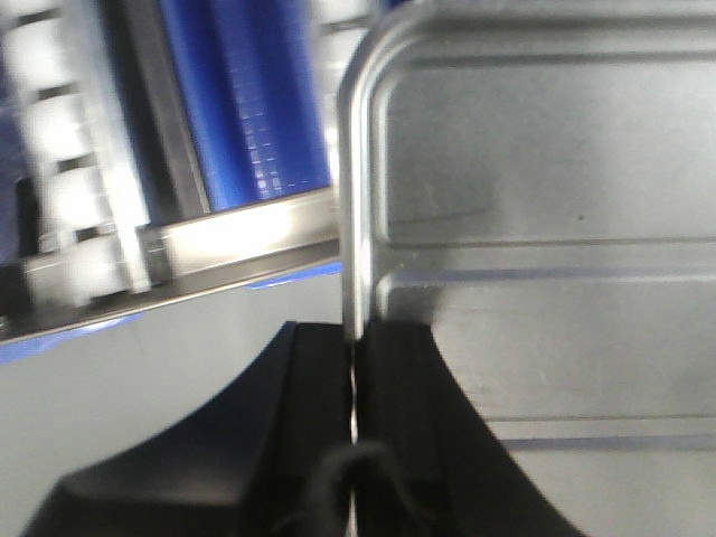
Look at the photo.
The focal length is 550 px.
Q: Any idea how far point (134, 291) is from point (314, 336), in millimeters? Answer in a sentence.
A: The distance separating point (134, 291) and point (314, 336) is roughly 211 millimeters.
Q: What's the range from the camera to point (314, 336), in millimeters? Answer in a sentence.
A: The camera is separated from point (314, 336) by 105 millimeters.
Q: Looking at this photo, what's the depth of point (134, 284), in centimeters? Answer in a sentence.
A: The depth of point (134, 284) is 28.8 centimeters.
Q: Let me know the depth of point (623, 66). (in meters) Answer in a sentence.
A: Along the camera's viewing axis, point (623, 66) is 0.105 meters out.
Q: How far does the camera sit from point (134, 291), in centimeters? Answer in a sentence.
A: The camera sees point (134, 291) at a depth of 28.8 centimeters.
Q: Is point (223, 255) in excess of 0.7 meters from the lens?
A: no
